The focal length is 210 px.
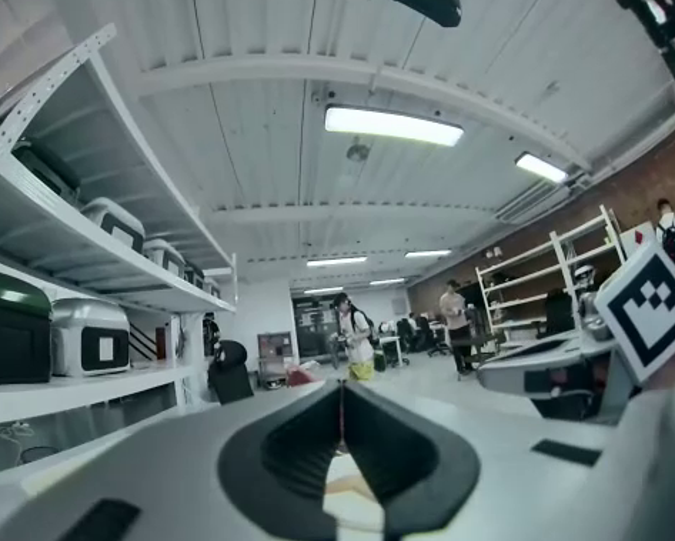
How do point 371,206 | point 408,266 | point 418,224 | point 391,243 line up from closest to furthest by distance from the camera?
point 371,206, point 418,224, point 391,243, point 408,266

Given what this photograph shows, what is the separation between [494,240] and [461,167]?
282.9 cm

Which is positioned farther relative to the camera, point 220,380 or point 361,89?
point 361,89

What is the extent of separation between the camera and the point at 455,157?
7.525 feet

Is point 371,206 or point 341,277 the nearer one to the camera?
point 371,206

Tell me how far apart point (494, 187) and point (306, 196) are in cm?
304.4

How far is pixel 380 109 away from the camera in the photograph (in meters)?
1.34

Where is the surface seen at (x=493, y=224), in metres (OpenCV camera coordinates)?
(3.398, -1.022, 4.037)

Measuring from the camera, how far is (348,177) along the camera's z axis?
2524 millimetres

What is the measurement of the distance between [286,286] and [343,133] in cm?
425.3

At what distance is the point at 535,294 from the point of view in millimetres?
3361

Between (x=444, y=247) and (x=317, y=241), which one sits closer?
(x=317, y=241)

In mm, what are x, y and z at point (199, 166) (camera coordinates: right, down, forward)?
(-1451, -1097, 1919)

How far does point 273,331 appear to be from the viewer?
16.782ft

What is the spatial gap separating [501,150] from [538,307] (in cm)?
315.1

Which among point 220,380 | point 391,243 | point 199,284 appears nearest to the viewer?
point 220,380

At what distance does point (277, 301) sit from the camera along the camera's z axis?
17.632ft

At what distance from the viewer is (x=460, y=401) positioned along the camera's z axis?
2141 millimetres

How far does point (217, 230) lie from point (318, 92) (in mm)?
2569

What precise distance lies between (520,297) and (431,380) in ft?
8.91

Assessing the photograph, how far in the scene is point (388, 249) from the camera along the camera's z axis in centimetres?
507.7

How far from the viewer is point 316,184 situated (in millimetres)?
2593

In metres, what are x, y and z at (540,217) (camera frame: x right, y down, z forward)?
(4.031, -1.085, 3.257)
